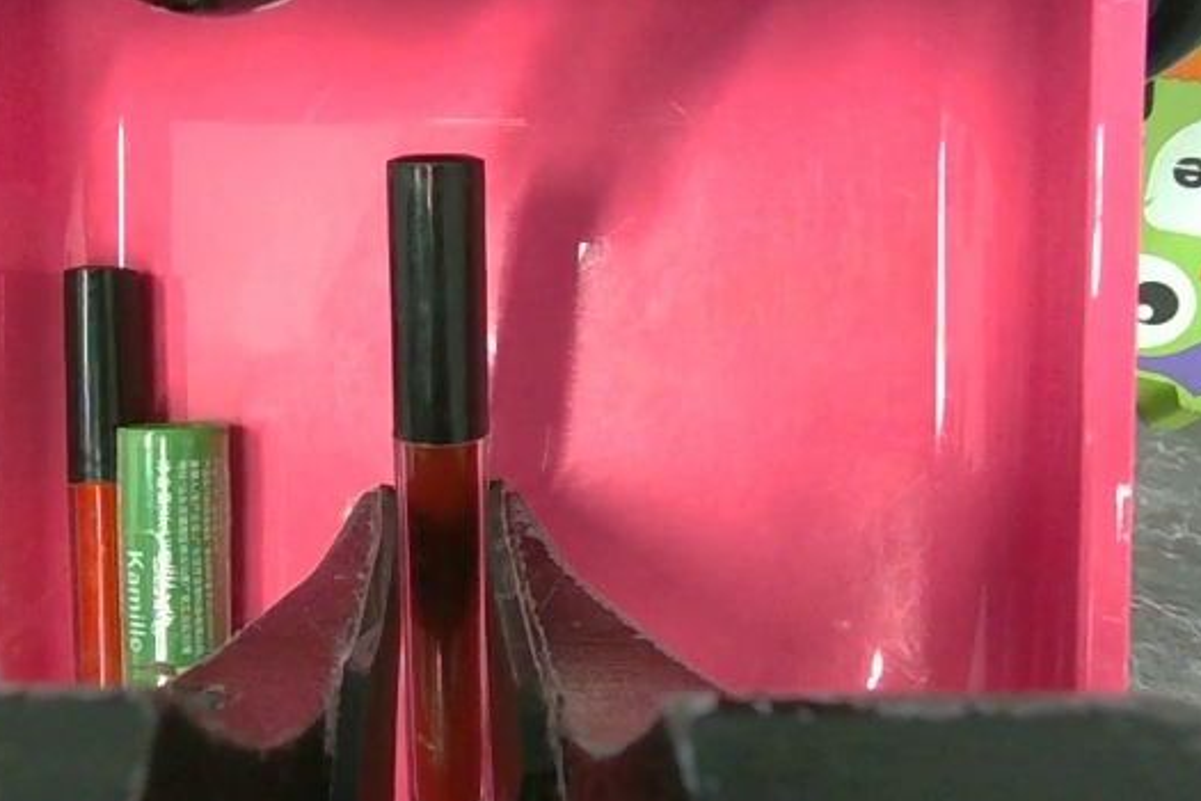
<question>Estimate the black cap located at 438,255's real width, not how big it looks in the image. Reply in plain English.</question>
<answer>roughly 1.2 cm</answer>
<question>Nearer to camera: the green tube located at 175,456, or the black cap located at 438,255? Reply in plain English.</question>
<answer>The black cap, it seems.</answer>
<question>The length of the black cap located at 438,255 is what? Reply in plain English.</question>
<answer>It comes to about 3.8 cm.</answer>
